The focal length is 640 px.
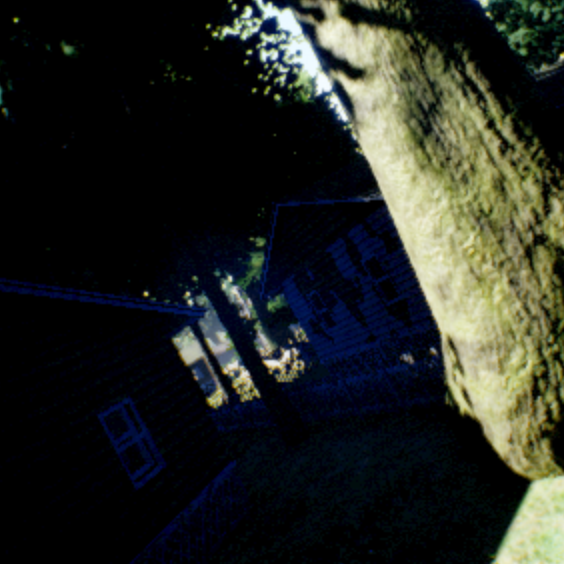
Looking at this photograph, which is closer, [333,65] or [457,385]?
[333,65]

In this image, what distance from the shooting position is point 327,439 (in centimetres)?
1766

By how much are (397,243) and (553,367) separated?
10076mm

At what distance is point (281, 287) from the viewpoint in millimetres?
25993

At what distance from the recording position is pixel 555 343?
24.5ft

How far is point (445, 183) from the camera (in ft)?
26.3

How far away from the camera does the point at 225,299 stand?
64.4ft

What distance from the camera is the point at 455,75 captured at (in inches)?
306

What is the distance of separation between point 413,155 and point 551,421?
364cm

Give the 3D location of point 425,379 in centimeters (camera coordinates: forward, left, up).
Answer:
(1355, -306, -194)

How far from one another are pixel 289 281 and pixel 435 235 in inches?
666

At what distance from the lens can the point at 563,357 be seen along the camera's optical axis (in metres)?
7.43

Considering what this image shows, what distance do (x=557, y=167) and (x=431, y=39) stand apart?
230 cm

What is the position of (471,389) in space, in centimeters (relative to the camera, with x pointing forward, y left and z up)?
(866, -258, -138)

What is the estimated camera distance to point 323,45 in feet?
29.3

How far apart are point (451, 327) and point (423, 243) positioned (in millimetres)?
1176

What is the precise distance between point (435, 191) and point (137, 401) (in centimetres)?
865

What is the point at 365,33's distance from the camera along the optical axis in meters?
8.21

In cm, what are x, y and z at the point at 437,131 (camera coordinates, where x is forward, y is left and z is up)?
(803, -206, 200)
